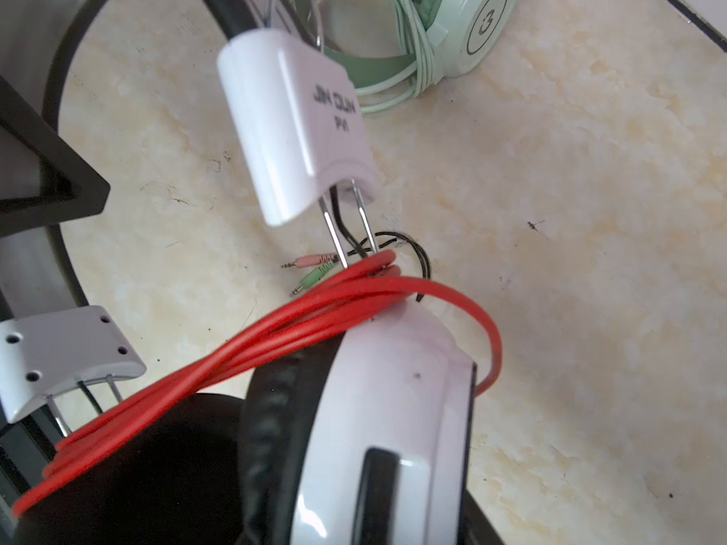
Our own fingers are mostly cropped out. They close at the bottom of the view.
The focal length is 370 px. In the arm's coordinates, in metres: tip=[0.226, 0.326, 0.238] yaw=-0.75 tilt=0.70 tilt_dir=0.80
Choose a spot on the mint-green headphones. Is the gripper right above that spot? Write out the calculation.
Mint-green headphones: pixel (450, 18)
Going straight down, the gripper lands at: (362, 509)
Error right in the picture ≈ 0.074 m
Error up in the picture ≈ 0.302 m
Picture right, in the arm's axes = (cos(yaw), sin(yaw)) = (cos(-0.75), sin(-0.75)) = (0.732, -0.682)
Picture up, in the arm's axes = (-sin(yaw), cos(yaw)) = (0.682, 0.732)
Move = error right · picture right + error up · picture up = 0.074 · (0.732, -0.682) + 0.302 · (0.682, 0.732) = (0.260, 0.171) m
Goal = tip + move = (0.226, 0.326) + (0.260, 0.171) = (0.486, 0.497) m
Distance to move = √(0.260² + 0.171²) = 0.311 m
Lined up (within 0.02 m)? 0.311 ≥ 0.02, so no
